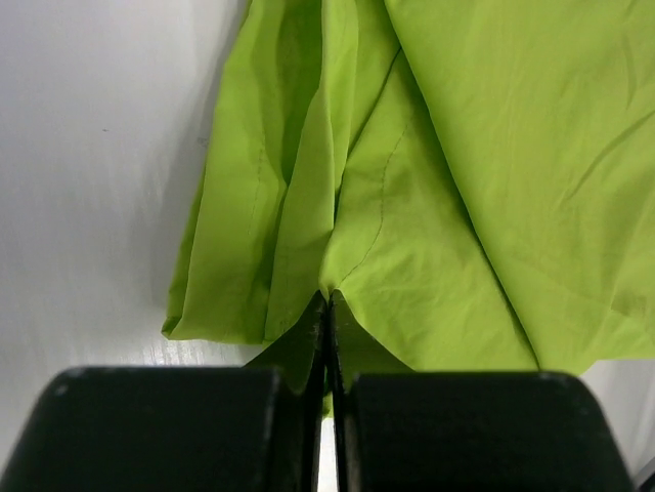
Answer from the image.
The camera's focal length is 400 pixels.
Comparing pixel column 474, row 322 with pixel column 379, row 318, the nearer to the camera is pixel column 379, row 318.
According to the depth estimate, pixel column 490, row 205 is 163 millimetres from the camera.
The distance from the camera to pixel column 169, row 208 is 121 millimetres.
